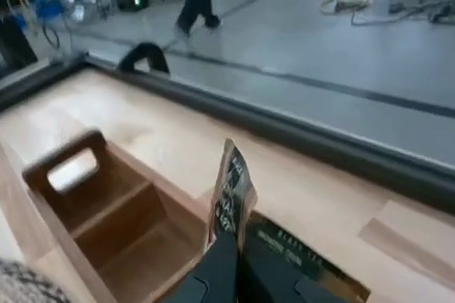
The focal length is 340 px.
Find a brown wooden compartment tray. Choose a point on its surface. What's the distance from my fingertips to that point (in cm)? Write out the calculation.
Where the fingertips would meet: at (235, 242), depth ~ 10.9 cm
Brown wooden compartment tray: at (124, 220), depth ~ 23.0 cm
Ahead = object depth - fingertip depth = 23.0 - 10.9 = 12.1 cm
Right of the fingertips ~ -6.4 cm
Down from the fingertips ~ 0.6 cm
Straight-line distance = sqrt(ahead**2 + right**2 + down**2) = sqrt(12.1**2 + (-6.4)**2 + 0.6**2) = 13.7 cm
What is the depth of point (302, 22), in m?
2.806
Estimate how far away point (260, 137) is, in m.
0.321
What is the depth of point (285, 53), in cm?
244.6
